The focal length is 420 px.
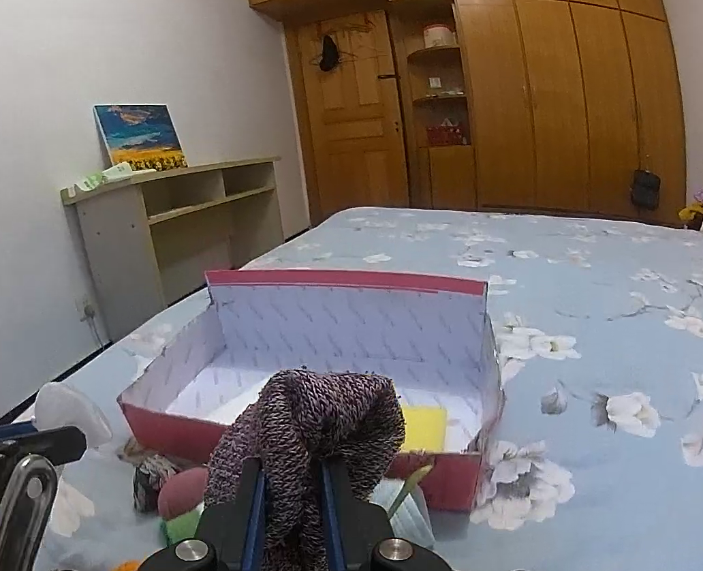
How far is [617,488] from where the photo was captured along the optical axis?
223 mm

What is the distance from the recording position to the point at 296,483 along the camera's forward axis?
102mm

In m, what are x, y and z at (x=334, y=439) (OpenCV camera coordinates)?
(-0.004, 0.045, 0.118)

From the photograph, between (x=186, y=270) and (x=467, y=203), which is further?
(x=467, y=203)

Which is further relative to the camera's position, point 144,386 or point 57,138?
point 57,138

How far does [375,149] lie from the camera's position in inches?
133.50

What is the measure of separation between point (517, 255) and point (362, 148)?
2.84 m

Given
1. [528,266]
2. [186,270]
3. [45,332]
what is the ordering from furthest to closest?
[186,270]
[45,332]
[528,266]

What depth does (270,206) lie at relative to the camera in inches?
90.68

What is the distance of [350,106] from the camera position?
3.34 metres

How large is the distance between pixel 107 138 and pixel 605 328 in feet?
6.01

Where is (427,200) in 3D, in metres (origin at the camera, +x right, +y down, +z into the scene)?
(0.599, -0.674, 3.224)

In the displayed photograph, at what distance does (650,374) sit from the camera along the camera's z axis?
357 millimetres

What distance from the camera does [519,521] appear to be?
0.22 meters

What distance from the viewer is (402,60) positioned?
3089 mm

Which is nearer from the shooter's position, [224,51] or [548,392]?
[548,392]

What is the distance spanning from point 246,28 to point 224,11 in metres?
0.30

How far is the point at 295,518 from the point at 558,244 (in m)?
0.98

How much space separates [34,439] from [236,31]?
316.1cm

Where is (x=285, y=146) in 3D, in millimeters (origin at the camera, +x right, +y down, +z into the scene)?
(-508, -1167, 3321)

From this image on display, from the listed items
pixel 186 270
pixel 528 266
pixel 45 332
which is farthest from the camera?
pixel 186 270

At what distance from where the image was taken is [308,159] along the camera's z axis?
3.62m

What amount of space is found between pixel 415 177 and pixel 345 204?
677 mm
